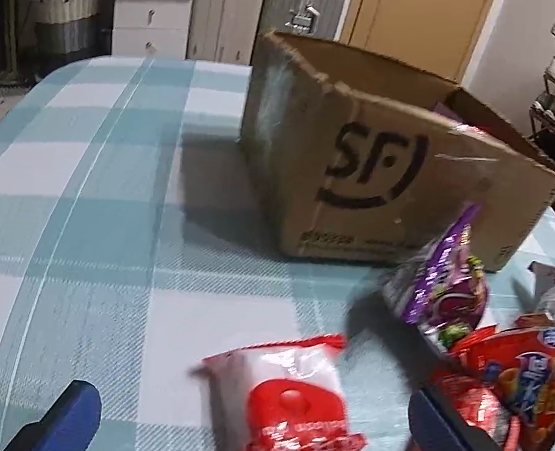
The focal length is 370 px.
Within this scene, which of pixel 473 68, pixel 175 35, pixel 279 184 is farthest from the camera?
pixel 473 68

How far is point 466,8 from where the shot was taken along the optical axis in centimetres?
244.4

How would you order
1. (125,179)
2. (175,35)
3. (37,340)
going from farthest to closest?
(175,35)
(125,179)
(37,340)

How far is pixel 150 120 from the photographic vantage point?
37.4 centimetres

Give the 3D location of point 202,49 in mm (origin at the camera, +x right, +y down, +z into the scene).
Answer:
(-387, -972, 1837)

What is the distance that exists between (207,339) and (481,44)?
352.4cm

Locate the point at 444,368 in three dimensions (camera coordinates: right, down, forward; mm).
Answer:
(101, 81, 193)

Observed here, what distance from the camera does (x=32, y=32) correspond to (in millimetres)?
1651

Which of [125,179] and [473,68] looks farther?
[473,68]

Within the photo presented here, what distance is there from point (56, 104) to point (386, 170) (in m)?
0.384

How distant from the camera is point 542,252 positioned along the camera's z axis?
37.7 centimetres

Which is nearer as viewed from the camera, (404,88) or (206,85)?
(404,88)

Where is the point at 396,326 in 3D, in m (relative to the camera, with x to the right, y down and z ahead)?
(0.081, 0.065, 0.234)

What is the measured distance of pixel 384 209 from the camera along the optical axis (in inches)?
9.12

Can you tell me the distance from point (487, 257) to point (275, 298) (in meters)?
0.193

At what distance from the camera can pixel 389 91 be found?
359 millimetres

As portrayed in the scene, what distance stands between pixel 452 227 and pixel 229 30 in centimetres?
192.9

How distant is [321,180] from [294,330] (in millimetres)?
89

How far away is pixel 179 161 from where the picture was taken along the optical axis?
12.70 inches

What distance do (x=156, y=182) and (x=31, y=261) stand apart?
12.2cm

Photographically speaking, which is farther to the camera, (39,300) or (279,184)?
(279,184)

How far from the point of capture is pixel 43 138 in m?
0.314

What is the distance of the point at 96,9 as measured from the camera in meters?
1.632
